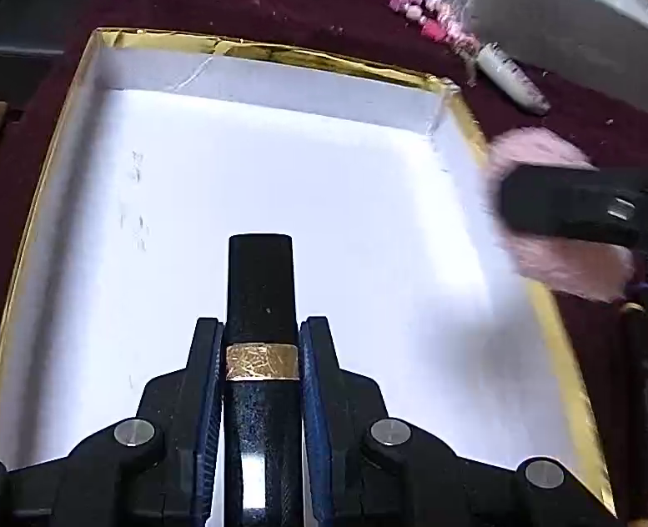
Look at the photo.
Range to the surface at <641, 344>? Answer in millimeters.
In camera coordinates, the surface at <641, 344> has a depth of 272 millimeters.

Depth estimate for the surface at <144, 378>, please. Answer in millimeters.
In this image, the depth of the surface at <144, 378> is roughly 196 millimeters.

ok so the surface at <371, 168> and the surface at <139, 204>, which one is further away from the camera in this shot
Of the pair the surface at <371, 168> and the surface at <139, 204>, the one farther out is the surface at <371, 168>.

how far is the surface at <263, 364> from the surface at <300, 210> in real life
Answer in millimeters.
The segment joining the surface at <300, 210> and the surface at <263, 364> has a length of 167 millimeters.

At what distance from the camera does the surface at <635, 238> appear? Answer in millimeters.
In camera coordinates, the surface at <635, 238> has a depth of 106 millimeters.

